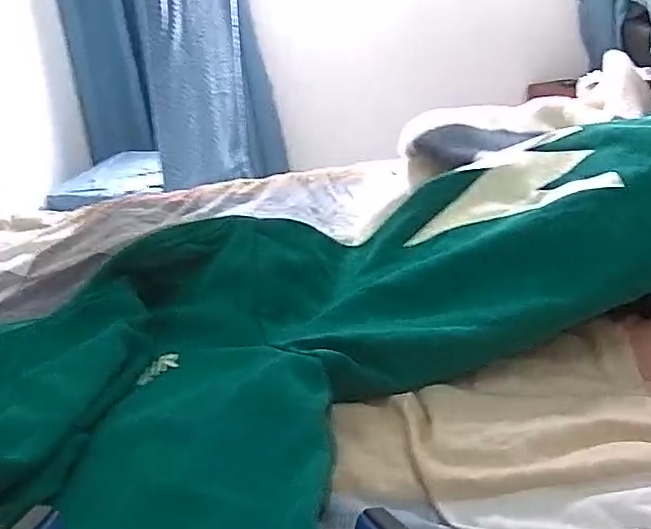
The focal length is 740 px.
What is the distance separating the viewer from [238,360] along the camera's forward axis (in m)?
0.504

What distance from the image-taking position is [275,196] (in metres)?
0.918

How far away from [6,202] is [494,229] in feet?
4.483

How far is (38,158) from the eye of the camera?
5.998 feet

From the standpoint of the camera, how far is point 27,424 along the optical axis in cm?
43.7

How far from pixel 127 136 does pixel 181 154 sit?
0.668 m

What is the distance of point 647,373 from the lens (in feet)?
1.563

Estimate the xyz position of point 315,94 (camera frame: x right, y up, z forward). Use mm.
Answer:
(-23, 538, 2314)

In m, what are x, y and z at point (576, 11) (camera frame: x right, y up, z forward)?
(0.843, 0.839, 2.263)

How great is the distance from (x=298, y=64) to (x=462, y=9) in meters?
0.553

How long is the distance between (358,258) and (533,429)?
26.4 centimetres

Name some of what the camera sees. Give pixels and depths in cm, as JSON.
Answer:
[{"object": "outstretched sleeve", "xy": [548, 228], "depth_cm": 51.3}]

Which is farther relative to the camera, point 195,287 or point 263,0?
point 263,0

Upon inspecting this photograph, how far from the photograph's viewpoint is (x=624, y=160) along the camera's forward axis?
53.6cm

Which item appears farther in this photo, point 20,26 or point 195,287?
point 20,26

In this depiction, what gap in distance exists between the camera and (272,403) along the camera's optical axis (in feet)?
1.411

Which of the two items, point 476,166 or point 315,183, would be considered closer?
point 476,166

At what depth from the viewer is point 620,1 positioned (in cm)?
206.8
